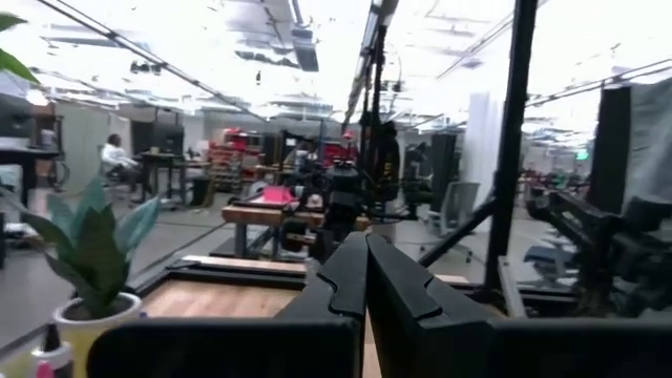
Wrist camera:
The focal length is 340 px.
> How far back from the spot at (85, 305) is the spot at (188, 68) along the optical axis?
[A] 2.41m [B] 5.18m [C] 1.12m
B
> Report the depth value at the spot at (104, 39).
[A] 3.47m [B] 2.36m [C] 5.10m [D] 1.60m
C
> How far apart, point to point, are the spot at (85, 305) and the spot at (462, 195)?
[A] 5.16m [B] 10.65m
A
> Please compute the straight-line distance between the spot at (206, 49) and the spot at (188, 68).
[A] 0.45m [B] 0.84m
A
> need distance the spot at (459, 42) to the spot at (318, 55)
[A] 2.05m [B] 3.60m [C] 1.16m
A
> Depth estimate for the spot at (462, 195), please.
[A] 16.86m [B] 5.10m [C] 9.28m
B
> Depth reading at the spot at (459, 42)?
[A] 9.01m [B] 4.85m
B
